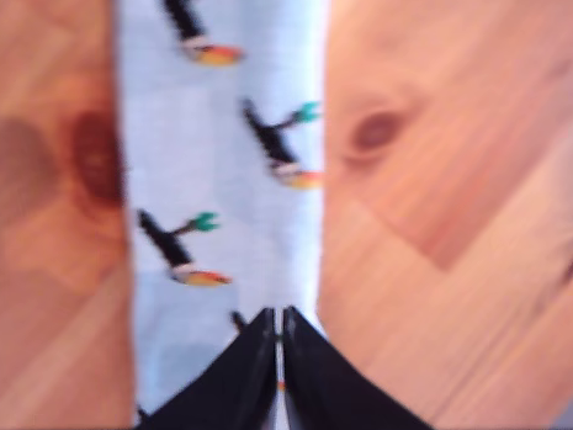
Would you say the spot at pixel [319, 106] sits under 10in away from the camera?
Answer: yep
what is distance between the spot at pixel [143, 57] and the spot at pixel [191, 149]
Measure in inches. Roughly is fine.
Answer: I'd say 1in.
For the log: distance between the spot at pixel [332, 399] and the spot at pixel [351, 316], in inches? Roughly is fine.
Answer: I'd say 4in.
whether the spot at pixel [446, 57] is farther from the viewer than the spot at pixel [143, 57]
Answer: yep
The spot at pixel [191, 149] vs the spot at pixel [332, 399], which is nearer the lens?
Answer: Should be the spot at pixel [332, 399].
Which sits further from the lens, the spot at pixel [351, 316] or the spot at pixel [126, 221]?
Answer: It would be the spot at pixel [351, 316].
